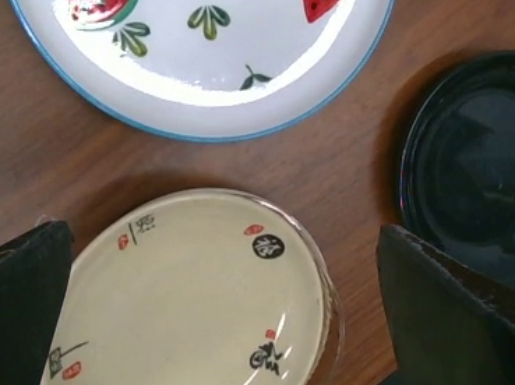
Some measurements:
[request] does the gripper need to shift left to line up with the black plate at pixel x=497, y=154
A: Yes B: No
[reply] B
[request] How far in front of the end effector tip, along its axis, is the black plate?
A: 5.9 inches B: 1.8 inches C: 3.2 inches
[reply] A
